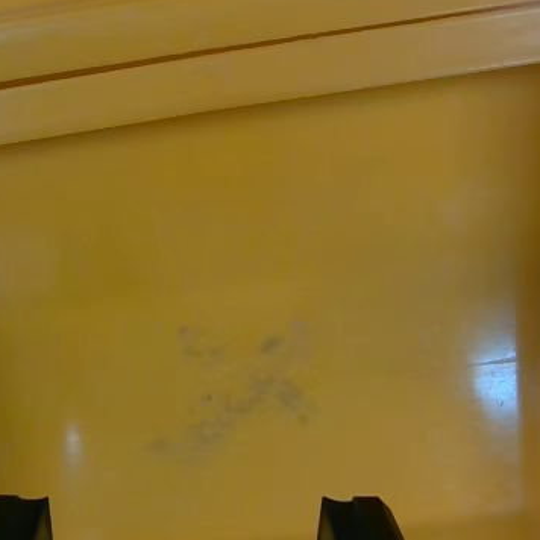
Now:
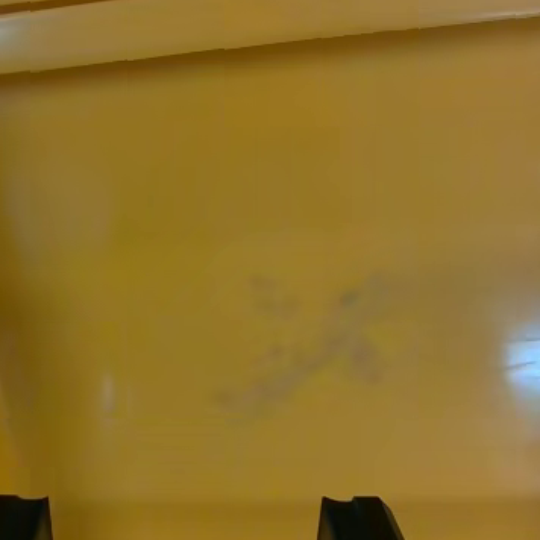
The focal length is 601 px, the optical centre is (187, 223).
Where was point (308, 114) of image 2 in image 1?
[213, 172]
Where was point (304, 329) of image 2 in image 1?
[231, 374]
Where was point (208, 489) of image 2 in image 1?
[156, 538]
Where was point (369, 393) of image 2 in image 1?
[300, 430]
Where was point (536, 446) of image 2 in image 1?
[464, 469]
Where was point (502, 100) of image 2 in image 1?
[389, 149]
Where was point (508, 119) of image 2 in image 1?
[397, 165]
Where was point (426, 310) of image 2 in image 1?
[345, 346]
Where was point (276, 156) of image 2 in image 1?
[188, 212]
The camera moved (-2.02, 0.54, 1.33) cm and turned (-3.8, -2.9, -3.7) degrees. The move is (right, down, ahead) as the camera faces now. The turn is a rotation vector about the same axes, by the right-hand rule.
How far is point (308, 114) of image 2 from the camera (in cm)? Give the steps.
Match in image 1: (213, 172)
Lens distortion: small
With the camera's turn undone = (213, 172) rotated by (3.8, 2.9, 3.7) degrees = (248, 134)
Disparity in x = 248 - 308 = -60 px
Pixels from centre = 248 - 187 = 61 px
Depth = (focal length * move right - pixels from centre * move ahead) / disparity = (601 * (-2.02) - 61 * 1.33) / (-60) = (-1214.02 - 81.13) / (-60) = -1295.15 / (-60) = 21.6 cm
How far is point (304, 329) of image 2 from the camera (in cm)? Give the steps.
Match in image 1: (231, 374)
Lens distortion: small
With the camera's turn undone = (231, 374) rotated by (3.8, 2.9, 3.7) degrees = (252, 336)
Disparity in x = 252 - 304 = -52 px
Pixels from centre = 252 - 187 = 65 px
Depth = (focal length * move right - pixels from centre * move ahead) / disparity = (601 * (-2.02) - 65 * 1.33) / (-52) = (-1214.02 - 86.45) / (-52) = -1300.47 / (-52) = 25.0 cm
